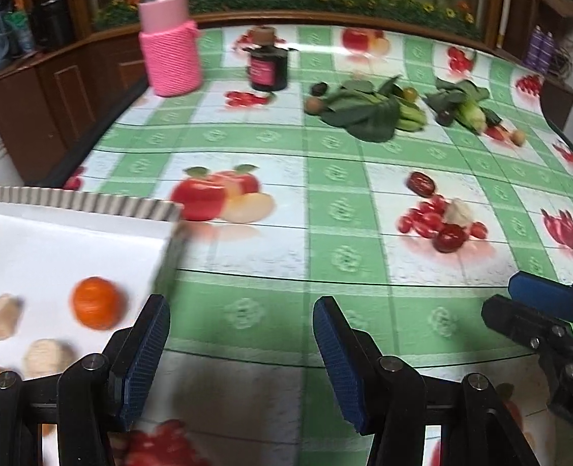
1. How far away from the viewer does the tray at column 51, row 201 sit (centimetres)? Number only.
19.6
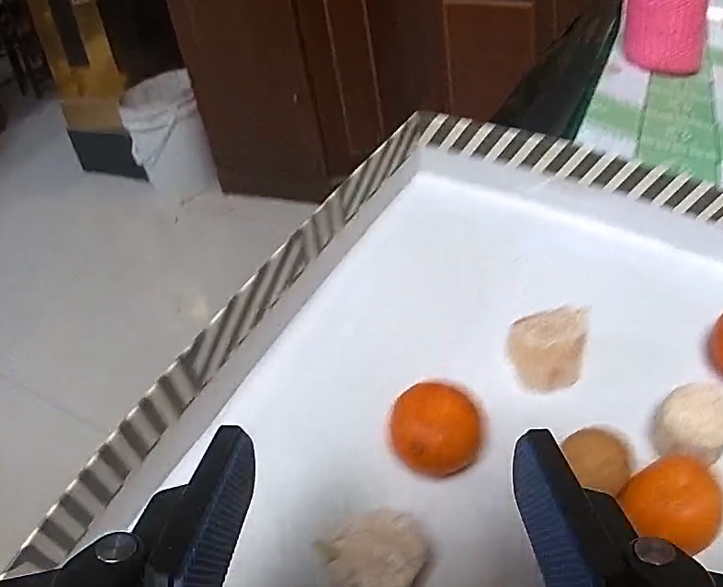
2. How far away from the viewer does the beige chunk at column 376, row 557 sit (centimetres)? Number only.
14.6
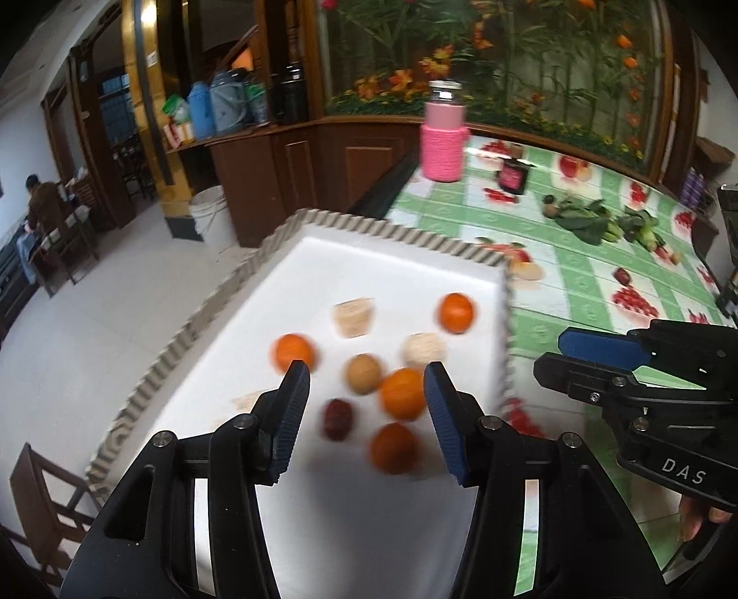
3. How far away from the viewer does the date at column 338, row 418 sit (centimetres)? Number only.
16.0
